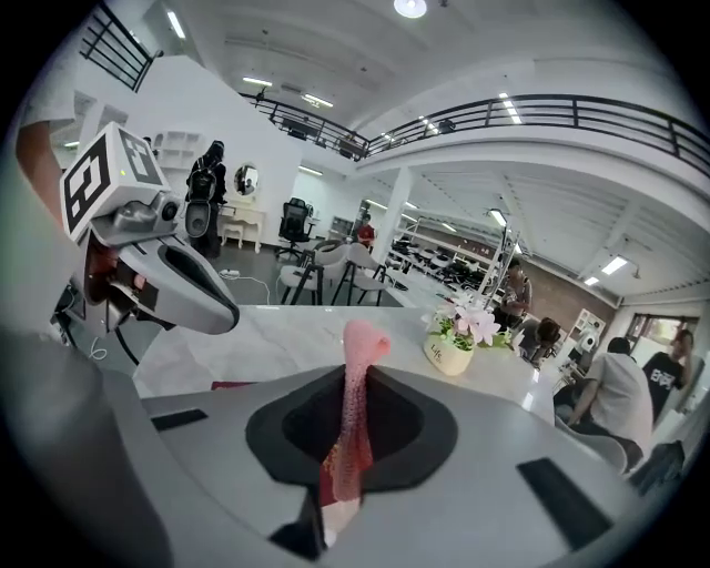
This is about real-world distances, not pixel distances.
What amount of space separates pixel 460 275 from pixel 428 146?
216.5 cm

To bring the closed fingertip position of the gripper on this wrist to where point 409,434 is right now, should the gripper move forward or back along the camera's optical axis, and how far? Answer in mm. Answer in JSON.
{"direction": "back", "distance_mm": 54}

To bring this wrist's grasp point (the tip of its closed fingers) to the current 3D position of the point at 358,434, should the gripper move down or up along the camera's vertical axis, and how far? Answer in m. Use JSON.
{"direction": "down", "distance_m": 0.036}

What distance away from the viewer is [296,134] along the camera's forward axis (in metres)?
3.550

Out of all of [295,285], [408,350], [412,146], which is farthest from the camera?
[412,146]

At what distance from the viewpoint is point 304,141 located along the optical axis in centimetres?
348.2

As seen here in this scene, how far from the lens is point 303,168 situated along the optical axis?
4.065 meters

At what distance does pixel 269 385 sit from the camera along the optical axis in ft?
0.211

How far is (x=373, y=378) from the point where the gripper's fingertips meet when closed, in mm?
29

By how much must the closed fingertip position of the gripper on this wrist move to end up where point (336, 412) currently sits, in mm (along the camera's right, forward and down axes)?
(-5, -29, 18)

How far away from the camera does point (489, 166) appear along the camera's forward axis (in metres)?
1.596

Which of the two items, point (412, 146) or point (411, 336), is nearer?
point (411, 336)

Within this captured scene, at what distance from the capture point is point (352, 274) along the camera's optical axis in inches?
65.99

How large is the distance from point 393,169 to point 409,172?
0.560 m

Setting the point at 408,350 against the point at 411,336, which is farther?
the point at 411,336

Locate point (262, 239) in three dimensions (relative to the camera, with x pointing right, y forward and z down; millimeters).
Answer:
(-1877, 2960, -846)

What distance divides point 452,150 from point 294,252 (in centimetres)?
326.3

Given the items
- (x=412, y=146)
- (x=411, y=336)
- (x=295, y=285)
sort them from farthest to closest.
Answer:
(x=412, y=146)
(x=295, y=285)
(x=411, y=336)

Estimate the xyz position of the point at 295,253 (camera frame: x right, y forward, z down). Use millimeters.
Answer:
(-1260, 3221, -580)

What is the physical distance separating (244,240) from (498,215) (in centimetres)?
504.9

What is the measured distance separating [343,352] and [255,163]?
363.2 centimetres

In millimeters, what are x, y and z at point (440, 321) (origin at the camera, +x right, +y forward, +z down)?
(202, 380, 95)

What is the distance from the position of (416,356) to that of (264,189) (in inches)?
139.03

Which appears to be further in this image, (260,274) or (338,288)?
(260,274)

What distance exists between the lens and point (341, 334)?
15.87 inches

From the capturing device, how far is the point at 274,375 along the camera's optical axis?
0.240 metres

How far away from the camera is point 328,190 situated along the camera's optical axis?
184.79 inches
